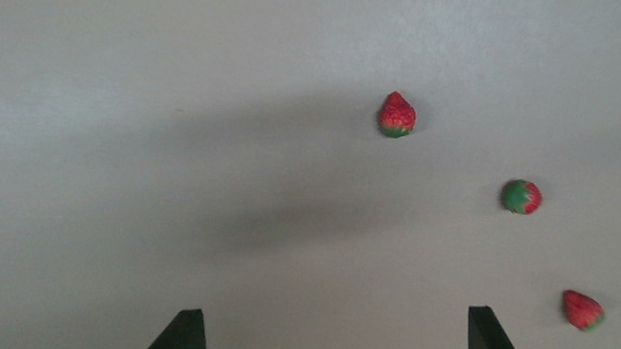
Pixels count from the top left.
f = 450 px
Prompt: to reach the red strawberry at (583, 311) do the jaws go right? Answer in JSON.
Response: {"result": true}

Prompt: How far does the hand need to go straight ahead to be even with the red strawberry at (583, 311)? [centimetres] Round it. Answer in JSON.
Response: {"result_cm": 24}

